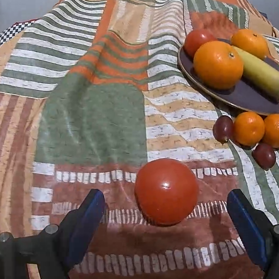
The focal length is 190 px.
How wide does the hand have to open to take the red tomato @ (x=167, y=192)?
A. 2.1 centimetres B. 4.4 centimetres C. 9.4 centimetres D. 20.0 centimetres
B
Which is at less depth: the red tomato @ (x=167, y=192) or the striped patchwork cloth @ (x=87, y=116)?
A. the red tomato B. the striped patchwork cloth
A
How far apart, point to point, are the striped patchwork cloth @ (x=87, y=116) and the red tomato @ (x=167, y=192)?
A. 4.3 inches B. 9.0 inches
A
